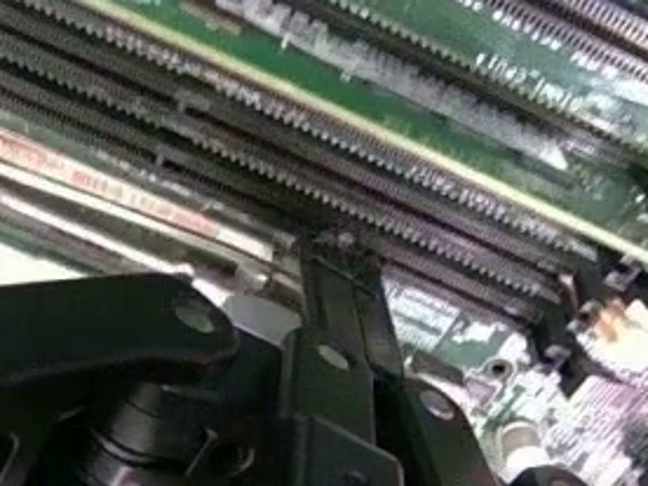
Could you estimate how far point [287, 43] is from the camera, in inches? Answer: 4.8
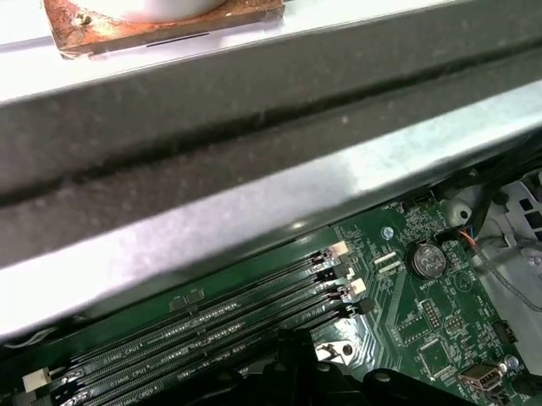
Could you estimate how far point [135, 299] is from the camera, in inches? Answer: 6.3
